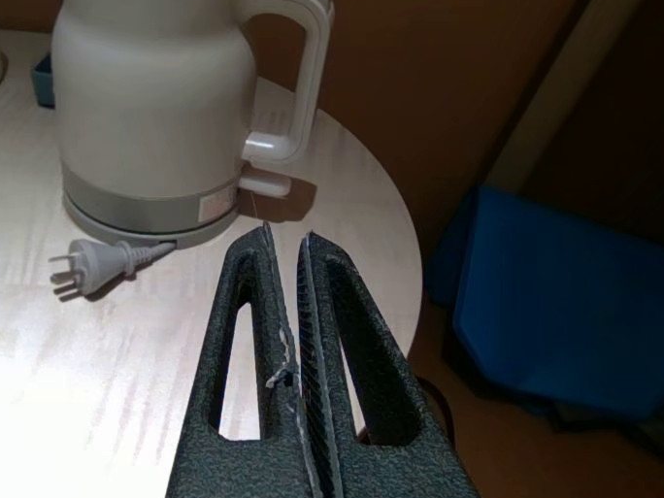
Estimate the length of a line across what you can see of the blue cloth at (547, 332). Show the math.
Real size ≈ 22.4 cm
Edge pixels: (527, 393), (586, 221)
Size in pixels = √((586 − 527)² + (393 − 221)²) = 182 px
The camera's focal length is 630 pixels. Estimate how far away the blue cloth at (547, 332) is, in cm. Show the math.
Distance = focal length × real size ÷ size in pixels = 630 × 22.4 ÷ 182 = 77.5 cm
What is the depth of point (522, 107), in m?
0.768
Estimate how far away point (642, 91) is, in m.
0.690
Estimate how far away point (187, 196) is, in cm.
42.1
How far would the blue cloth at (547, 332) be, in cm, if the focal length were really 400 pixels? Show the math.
Distance = focal length × real size ÷ size in pixels = 400 × 22.4 ÷ 182 = 49.2 cm
